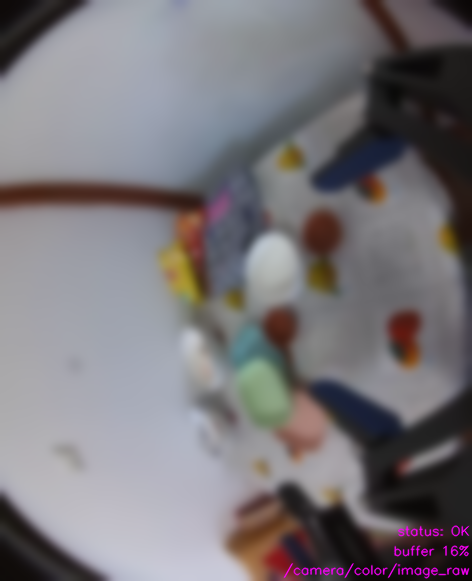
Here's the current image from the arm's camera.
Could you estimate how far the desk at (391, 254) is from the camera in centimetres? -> About 26.9 cm.
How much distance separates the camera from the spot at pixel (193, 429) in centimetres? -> About 60.5 cm.
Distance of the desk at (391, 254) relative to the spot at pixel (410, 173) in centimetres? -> About 12.9 cm.
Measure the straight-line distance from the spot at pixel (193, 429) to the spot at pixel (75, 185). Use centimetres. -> About 87.0 cm.
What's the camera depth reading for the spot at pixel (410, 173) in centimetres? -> About 23.0 cm.
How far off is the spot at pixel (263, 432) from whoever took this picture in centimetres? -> About 47.4 cm.
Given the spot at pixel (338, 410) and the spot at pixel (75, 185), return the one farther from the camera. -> The spot at pixel (75, 185).
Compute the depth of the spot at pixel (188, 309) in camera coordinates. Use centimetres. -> About 72.6 cm.
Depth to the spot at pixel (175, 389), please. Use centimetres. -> About 63.2 cm.
